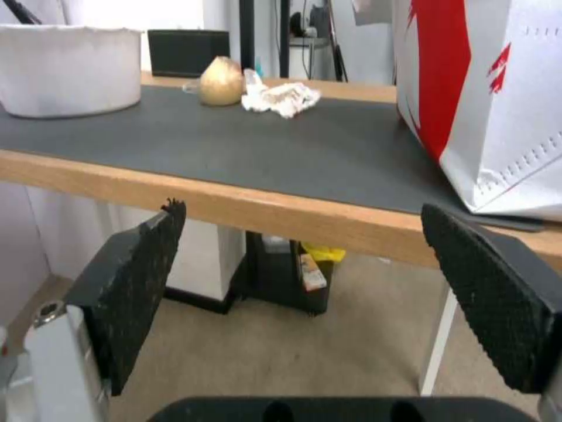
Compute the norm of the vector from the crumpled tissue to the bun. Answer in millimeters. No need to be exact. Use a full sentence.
distance from the crumpled tissue to the bun is roughly 109 mm
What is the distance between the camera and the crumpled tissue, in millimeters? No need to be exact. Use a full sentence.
The crumpled tissue sits 485 mm from the camera.
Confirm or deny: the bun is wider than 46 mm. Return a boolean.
true
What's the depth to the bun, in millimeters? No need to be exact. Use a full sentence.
Seen from the camera, the bun lies at a depth of 497 mm.
